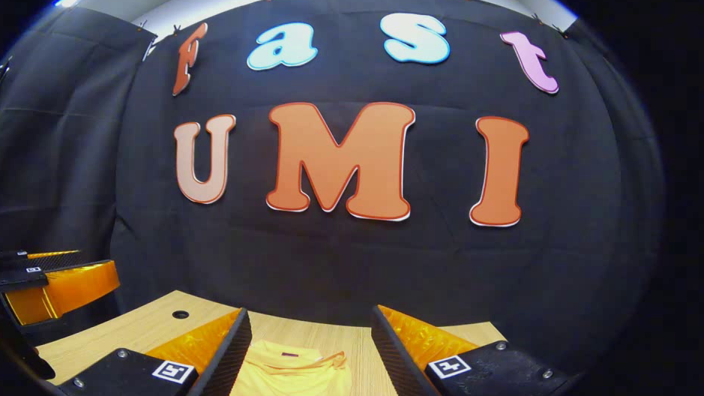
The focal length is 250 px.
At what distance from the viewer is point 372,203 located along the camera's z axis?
56.3cm

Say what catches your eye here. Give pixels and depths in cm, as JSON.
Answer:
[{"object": "wooden table", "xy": [138, 331], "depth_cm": 33.1}]

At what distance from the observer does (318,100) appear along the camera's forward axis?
56.5cm

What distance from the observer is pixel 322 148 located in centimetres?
56.6

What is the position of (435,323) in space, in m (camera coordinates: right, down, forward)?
(0.267, 0.405, 0.591)

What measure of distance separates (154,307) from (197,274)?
21.0 centimetres

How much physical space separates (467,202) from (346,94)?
42.1 centimetres

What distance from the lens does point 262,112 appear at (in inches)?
23.02

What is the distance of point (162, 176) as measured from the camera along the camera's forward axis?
1.978ft

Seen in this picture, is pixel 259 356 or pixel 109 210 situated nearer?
pixel 259 356

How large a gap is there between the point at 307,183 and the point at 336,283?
0.305 metres

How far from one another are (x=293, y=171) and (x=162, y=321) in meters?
0.613

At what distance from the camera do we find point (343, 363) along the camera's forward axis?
1.452 ft

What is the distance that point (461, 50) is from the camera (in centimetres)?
51.5

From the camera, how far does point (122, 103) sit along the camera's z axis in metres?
0.525

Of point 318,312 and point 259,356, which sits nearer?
point 259,356

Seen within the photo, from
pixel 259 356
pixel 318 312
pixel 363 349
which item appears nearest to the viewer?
pixel 259 356

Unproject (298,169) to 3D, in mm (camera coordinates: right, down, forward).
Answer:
(-131, -79, 576)
